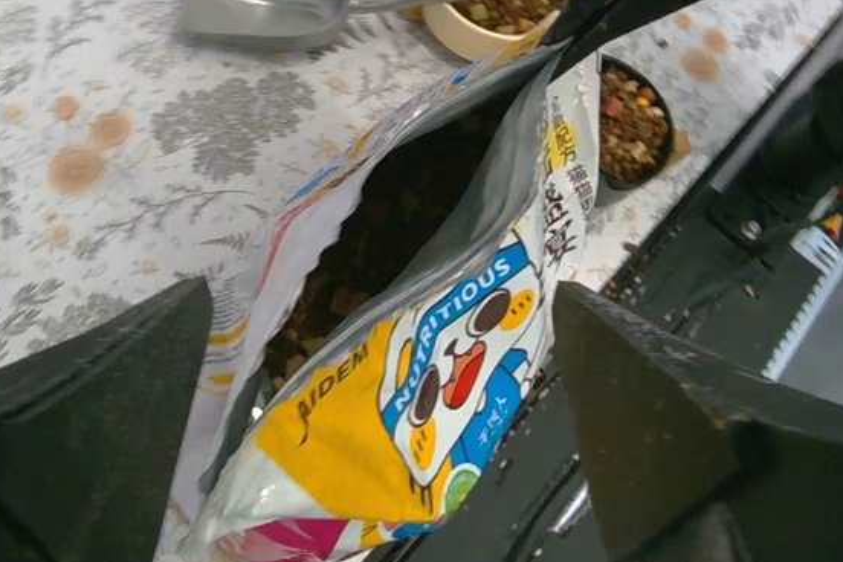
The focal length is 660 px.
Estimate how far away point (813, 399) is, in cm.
8.3
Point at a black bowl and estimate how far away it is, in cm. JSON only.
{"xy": [669, 141], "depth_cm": 51.8}
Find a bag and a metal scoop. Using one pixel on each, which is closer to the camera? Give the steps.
Bag: at (359, 458), depth ~ 25.4 cm
Metal scoop: at (274, 6), depth ~ 56.8 cm
Comparison: 25.4 < 56.8
Answer: bag
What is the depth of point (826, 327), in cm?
53.2
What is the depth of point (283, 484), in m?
0.244
